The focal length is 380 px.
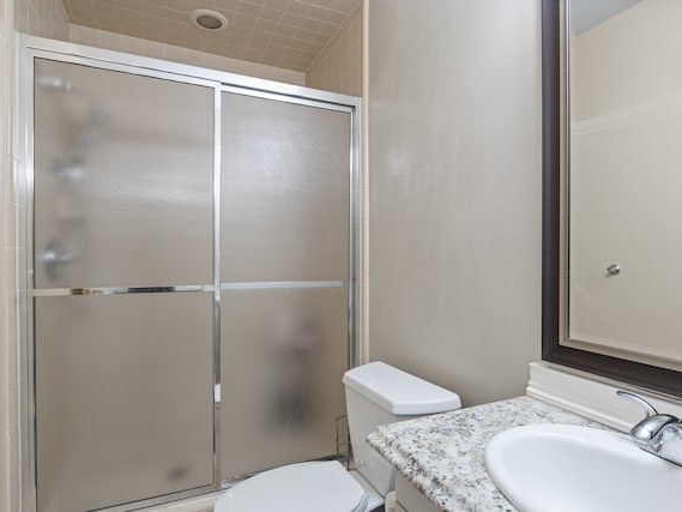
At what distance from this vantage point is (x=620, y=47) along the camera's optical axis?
810 mm

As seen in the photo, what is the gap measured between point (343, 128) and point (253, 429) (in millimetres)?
1533

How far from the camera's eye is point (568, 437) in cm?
72

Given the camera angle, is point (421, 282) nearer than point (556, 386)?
No

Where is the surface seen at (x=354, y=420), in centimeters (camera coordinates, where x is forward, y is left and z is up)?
(136, -5, -59)

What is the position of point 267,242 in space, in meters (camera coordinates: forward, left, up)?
(1.79, 0.35, 0.06)

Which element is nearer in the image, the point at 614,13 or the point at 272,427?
the point at 614,13

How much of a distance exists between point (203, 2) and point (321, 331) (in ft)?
5.75

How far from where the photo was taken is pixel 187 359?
1.64 m

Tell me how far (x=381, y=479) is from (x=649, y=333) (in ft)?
3.00

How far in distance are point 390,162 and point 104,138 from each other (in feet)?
3.89

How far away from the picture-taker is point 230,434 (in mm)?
1713

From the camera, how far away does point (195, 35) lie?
221cm

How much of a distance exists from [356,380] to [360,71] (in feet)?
4.96

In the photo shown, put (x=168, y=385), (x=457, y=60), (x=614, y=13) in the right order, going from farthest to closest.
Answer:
(x=168, y=385)
(x=457, y=60)
(x=614, y=13)

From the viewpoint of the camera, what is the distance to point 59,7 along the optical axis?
188 cm

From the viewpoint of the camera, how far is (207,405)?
1.68m

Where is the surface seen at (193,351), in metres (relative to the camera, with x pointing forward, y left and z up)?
(1.66, 0.65, -0.42)

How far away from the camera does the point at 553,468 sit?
697 millimetres

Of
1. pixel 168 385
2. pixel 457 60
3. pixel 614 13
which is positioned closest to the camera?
pixel 614 13

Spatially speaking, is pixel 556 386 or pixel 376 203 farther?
pixel 376 203

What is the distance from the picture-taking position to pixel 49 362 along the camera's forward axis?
1449 millimetres

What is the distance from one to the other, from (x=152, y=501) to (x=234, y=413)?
46 centimetres
